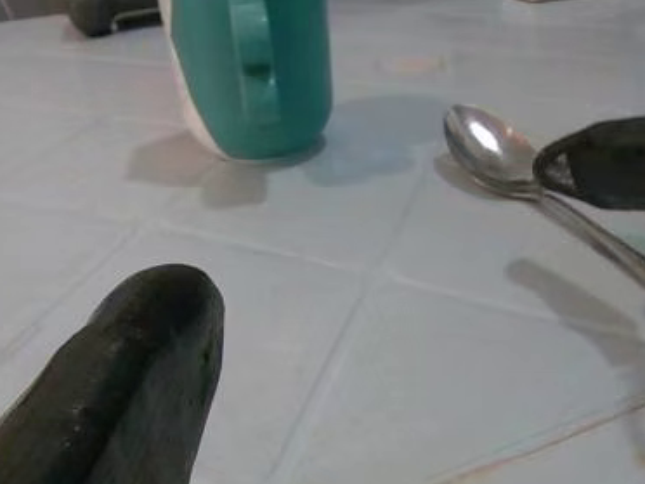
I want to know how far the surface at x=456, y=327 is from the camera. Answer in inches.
In camera coordinates, the surface at x=456, y=327 has a depth of 9in.
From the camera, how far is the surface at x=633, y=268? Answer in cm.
The surface at x=633, y=268 is at a depth of 25cm.
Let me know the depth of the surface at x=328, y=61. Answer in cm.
The z-distance from the camera to the surface at x=328, y=61 is 36cm.
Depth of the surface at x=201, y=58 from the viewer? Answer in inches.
Measured from the camera, the surface at x=201, y=58 is 13in away.
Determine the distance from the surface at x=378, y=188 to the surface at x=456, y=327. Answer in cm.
Measured point to point, the surface at x=378, y=188 and the surface at x=456, y=327 are 11cm apart.
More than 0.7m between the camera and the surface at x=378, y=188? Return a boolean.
false
